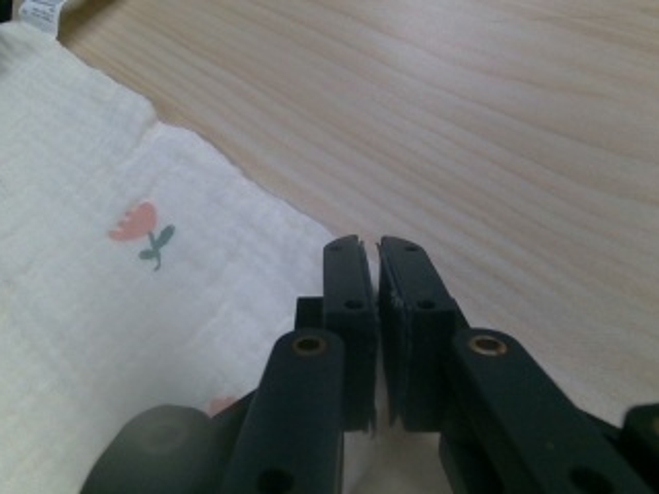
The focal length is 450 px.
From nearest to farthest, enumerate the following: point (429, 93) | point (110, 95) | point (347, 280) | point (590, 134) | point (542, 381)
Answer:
point (542, 381) < point (347, 280) < point (590, 134) < point (429, 93) < point (110, 95)

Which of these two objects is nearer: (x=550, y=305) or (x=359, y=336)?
(x=359, y=336)

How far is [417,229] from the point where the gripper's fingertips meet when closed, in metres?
0.028

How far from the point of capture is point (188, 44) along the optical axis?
0.204 metres

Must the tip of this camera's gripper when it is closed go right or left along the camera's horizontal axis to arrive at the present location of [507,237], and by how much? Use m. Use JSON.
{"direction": "right", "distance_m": 0.041}

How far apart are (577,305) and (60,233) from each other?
0.541 ft

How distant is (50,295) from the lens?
14.4 centimetres

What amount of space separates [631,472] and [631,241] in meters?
0.090

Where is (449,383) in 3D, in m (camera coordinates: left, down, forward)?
(-0.019, 0.021, 0.069)

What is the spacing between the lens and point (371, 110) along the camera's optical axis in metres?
0.160

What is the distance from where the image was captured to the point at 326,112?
0.164m

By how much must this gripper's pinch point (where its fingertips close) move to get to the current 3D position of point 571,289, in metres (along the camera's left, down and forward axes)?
(-0.053, 0.004, 0.002)

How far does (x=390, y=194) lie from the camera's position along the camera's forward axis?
14.0 centimetres

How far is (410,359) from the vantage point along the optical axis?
0.247 feet

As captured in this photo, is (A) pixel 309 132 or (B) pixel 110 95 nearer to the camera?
(A) pixel 309 132

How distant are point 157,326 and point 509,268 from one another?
101 millimetres

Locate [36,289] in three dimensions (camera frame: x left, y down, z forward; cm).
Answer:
(9.7, 1.4, 14.7)

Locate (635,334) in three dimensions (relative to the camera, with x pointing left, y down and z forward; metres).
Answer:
(-0.073, 0.021, 0.106)

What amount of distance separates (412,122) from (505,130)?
30 millimetres

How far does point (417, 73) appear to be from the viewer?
0.544ft

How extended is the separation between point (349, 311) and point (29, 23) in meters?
0.269

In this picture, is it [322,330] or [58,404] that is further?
[58,404]

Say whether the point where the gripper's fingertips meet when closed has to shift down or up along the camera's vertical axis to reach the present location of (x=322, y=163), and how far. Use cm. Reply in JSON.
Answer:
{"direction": "up", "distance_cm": 3.5}

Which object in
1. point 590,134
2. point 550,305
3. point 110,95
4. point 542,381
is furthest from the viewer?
point 110,95

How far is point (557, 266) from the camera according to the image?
0.118 meters

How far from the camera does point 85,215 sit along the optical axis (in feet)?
0.525

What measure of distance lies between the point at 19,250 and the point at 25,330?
34 mm
